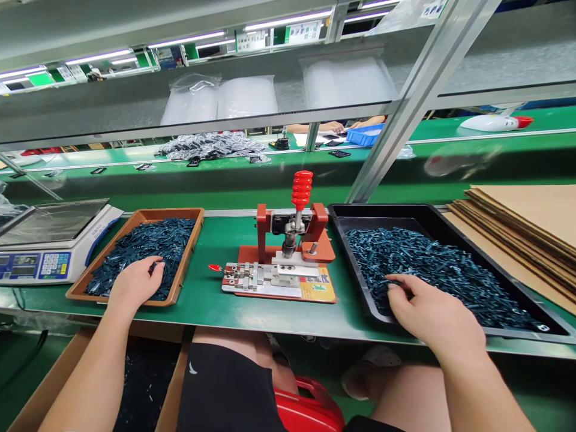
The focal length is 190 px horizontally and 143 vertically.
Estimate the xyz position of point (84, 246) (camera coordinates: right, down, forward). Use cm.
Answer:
(-55.0, 11.6, 37.6)

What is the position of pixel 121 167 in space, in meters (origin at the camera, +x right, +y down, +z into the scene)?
(-0.988, -0.397, 0.896)

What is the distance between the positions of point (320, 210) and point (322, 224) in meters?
0.03

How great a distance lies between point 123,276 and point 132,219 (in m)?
0.31

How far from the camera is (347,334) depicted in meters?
0.40

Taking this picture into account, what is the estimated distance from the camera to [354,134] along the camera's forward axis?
3.874 feet

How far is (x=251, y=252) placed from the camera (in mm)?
489

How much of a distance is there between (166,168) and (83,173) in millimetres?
584

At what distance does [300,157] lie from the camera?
119.5 centimetres

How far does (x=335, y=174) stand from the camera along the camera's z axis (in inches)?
67.29

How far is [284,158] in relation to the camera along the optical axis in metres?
1.24

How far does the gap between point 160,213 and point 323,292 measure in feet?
1.82

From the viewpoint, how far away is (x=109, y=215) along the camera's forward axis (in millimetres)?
475

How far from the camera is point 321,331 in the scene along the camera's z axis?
1.275ft

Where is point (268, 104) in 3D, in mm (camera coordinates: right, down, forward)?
(-43, -328, 424)

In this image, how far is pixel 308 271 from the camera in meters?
0.38

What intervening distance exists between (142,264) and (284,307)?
1.033 feet
